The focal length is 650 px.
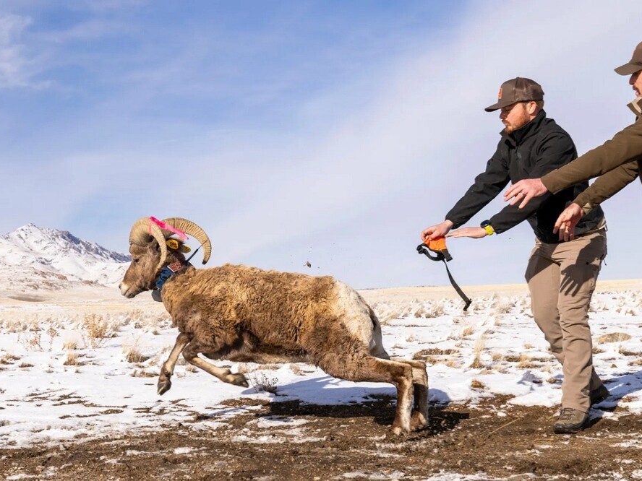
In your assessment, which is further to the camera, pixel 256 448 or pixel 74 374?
pixel 74 374

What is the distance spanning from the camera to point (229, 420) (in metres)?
7.24

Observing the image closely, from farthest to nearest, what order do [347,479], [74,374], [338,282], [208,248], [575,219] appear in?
[74,374], [208,248], [338,282], [575,219], [347,479]

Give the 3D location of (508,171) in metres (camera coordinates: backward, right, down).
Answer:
(-7.13, 2.06, -0.76)

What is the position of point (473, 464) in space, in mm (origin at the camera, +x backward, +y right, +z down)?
(-5128, 1203, 1769)

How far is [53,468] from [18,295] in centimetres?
7360

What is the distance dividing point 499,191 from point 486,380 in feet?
10.3

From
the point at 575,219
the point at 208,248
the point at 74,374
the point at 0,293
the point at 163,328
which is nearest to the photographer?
the point at 575,219

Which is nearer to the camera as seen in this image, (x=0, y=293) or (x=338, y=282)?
(x=338, y=282)

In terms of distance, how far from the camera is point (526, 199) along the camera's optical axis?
4897mm

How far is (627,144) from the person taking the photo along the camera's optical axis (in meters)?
4.75

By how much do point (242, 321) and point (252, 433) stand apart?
1340 mm

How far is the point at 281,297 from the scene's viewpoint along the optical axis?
23.9 feet

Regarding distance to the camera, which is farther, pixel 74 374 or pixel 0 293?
pixel 0 293

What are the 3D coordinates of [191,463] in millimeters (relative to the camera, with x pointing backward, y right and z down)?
(-5314, -1057, 1826)

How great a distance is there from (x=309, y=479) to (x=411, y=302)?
28.8 metres

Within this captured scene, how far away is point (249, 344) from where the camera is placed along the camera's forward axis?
740 cm

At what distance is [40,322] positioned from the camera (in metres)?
23.7

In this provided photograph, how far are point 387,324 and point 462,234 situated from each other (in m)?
12.9

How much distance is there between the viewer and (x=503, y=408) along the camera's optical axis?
24.5 ft

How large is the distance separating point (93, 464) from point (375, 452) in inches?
94.1

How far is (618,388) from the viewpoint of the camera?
314 inches

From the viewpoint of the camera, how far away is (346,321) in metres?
6.83
